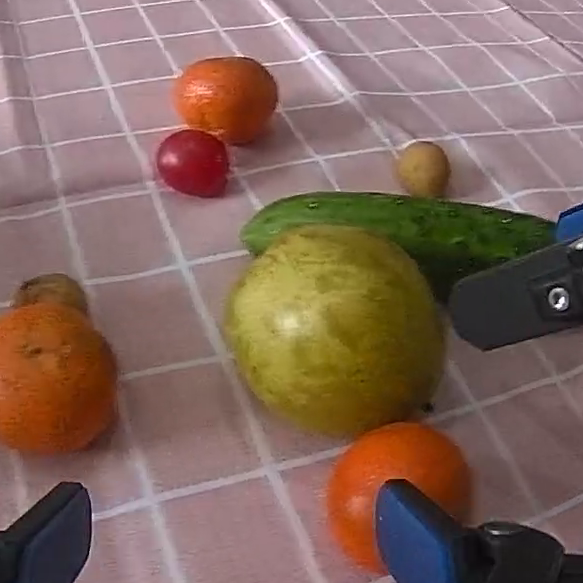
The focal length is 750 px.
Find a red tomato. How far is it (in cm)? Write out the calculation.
Pixel: (191, 162)
Endpoints: (154, 154), (231, 172)
Span in the image = √((231 - 154)² + (172 - 154)²) = 79 px
Real span ≈ 3.3 cm
Depth = focal length · real span / span in the image = 750 · 3.3 / 79 = 31.3 cm
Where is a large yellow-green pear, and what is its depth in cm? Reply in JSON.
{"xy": [334, 332], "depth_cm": 20.4}
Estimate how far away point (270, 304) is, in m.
0.214
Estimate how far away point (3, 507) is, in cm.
21.9
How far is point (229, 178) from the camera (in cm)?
32.7
